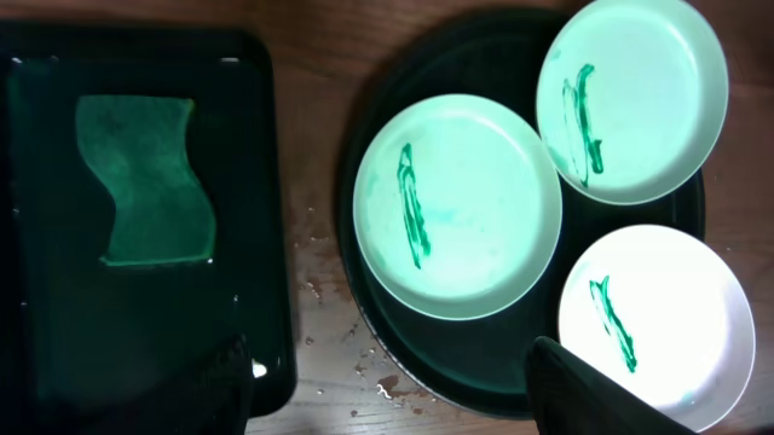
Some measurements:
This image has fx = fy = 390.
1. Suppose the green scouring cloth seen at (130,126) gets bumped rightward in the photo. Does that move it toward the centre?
yes
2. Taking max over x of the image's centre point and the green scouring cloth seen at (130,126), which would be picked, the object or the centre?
the centre
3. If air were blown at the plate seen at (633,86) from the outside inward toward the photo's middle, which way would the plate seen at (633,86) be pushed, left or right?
left
